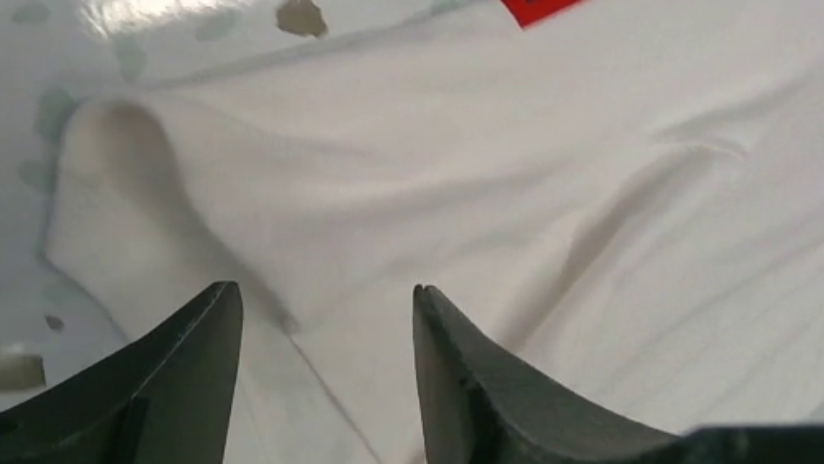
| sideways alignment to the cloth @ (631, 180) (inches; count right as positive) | 6 |
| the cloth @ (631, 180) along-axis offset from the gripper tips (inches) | 5 |
